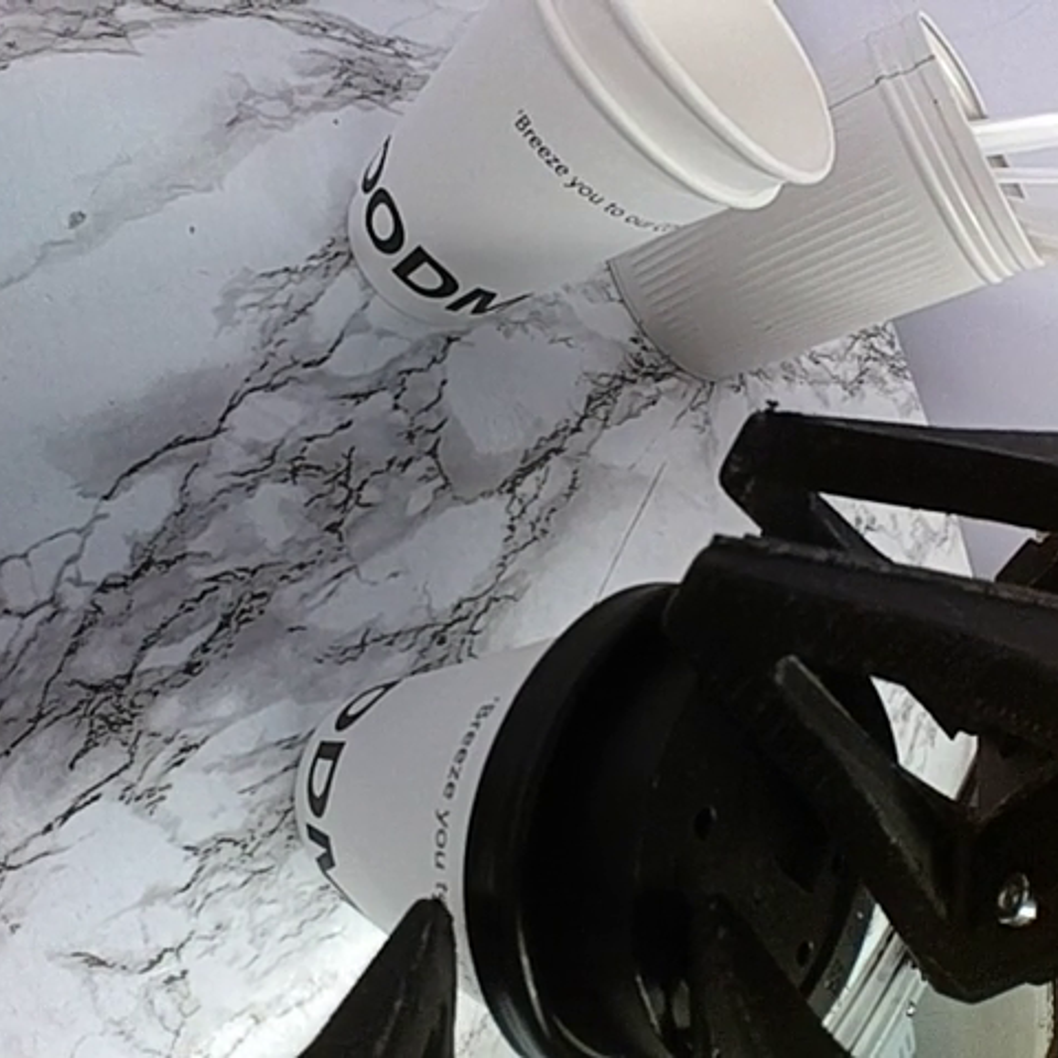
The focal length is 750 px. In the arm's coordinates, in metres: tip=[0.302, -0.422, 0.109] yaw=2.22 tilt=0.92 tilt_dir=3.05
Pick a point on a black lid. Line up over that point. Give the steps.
Black lid: pixel (571, 860)
Going straight down, the gripper lands at: (569, 931)
Gap right in the image ≈ -0.007 m
Gap up in the image ≈ 0.013 m
Image right, in the arm's axes = (cos(yaw), sin(yaw)) = (cos(2.22), sin(2.22)) = (-0.605, 0.797)
Image up, in the arm's axes = (-sin(yaw), cos(yaw)) = (-0.797, -0.605)
Move = gap right × image right + gap up × image up = -0.007 × (-0.605, 0.797) + 0.013 × (-0.797, -0.605) = (-0.006, -0.013) m
Goal = tip + move = (0.302, -0.422) + (-0.006, -0.013) = (0.296, -0.435) m
Distance to move = √((-0.006)² + (-0.013)²) = 0.014 m
Lined up before the move (within 0.02 m)? 0.014 < 0.02, so yes
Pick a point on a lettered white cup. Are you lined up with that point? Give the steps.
Lettered white cup: pixel (395, 772)
Going straight down, the gripper lands at: (569, 931)
Gap right in the image ≈ -0.006 m
Gap up in the image ≈ 0.020 m
Image right, in the arm's axes = (cos(yaw), sin(yaw)) = (cos(2.22), sin(2.22)) = (-0.605, 0.797)
Image up, in the arm's axes = (-sin(yaw), cos(yaw)) = (-0.797, -0.605)
Move = gap right × image right + gap up × image up = -0.006 × (-0.605, 0.797) + 0.020 × (-0.797, -0.605) = (-0.012, -0.017) m
Goal = tip + move = (0.302, -0.422) + (-0.012, -0.017) = (0.290, -0.439) m
Distance to move = √((-0.012)² + (-0.017)²) = 0.021 m
Lined up (within 0.02 m)? 0.021 ≥ 0.02, so no
